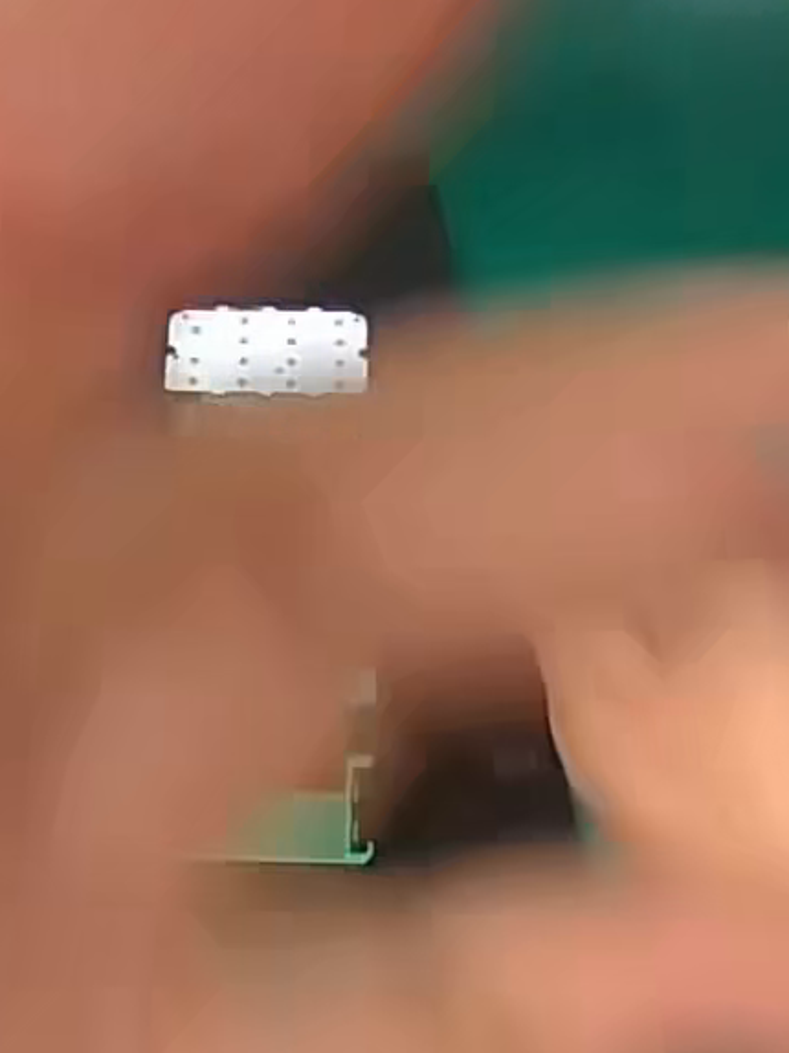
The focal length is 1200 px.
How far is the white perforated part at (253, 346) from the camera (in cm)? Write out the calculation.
Edges: (164, 351), (369, 351)
Real size ≈ 6.8 cm
Size in pixels = 369 - 164 = 205 px
Distance from the camera = focal length × real size / size in pixels = 1200 × 6.8 / 205 = 39.8 cm
